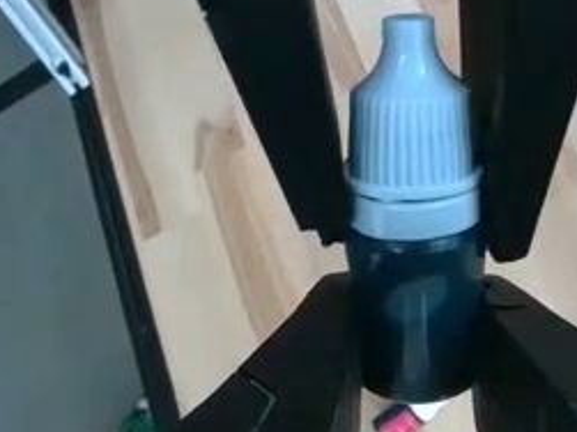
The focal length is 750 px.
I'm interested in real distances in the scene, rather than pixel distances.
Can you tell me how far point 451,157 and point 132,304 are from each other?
43.1cm

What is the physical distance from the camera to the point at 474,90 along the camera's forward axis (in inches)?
3.60

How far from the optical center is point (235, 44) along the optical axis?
8.1 centimetres

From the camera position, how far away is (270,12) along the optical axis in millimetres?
79

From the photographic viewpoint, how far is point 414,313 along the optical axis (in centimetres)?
8.9

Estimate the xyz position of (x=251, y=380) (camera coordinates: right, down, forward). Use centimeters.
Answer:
(-0.3, 1.6, 7.5)

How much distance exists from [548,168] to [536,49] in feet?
0.05

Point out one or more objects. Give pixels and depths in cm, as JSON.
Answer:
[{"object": "pale pointed cap", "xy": [414, 157], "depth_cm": 8.4}]

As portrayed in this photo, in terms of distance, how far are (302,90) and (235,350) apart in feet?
1.26

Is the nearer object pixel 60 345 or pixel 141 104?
pixel 141 104

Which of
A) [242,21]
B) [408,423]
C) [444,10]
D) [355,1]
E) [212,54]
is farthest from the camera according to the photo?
[212,54]

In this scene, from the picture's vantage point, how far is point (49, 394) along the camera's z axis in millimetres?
1570

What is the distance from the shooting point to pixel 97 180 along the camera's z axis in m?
0.53

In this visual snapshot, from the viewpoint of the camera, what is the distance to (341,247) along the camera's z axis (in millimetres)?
435

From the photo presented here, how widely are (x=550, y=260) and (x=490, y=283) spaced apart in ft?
0.98

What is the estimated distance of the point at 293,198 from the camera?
91 millimetres

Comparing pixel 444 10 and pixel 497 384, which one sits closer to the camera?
pixel 497 384

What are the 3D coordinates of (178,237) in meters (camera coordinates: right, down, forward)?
(-0.069, 0.013, 0.488)
